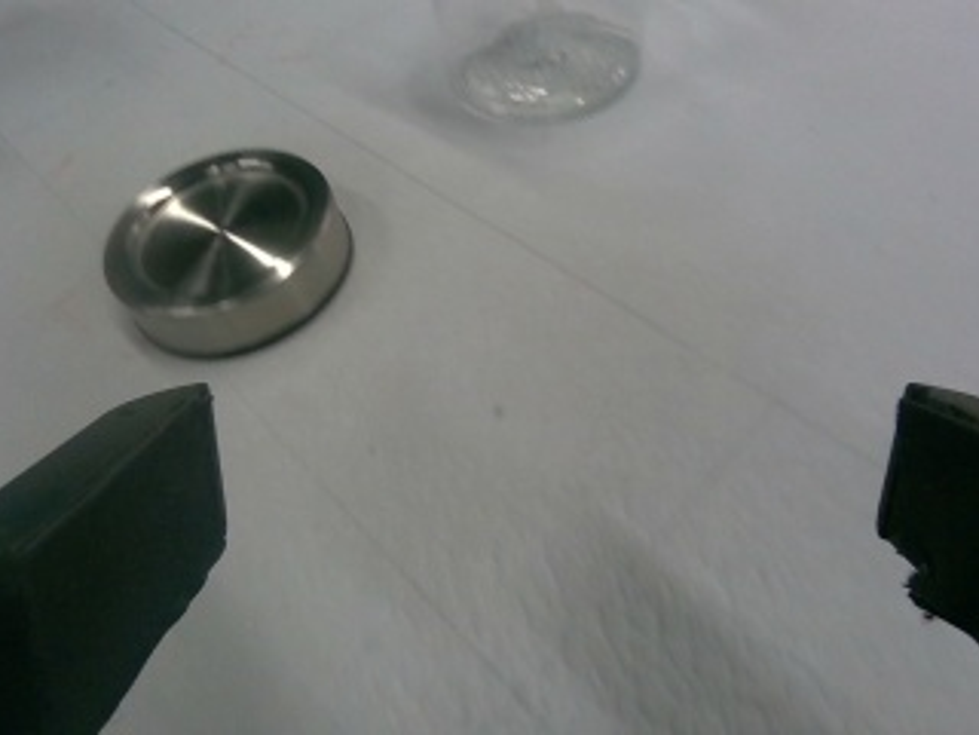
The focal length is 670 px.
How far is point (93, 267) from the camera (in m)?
0.226
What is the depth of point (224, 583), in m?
0.156
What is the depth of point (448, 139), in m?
0.241
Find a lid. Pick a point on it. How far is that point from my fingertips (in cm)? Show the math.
Where the fingertips would meet: at (541, 405), depth: about 11.2 cm
Lid: at (227, 249), depth: about 19.5 cm
Forward = object depth - fingertip depth = 19.5 - 11.2 = 8.3 cm
Right of the fingertips: about -8.6 cm
Down from the fingertips: about -4.1 cm
Distance = sqrt(forward^2 + right^2 + down^2) = sqrt(8.3^2 + (-8.6)^2 + (-4.1)^2) = 12.6 cm
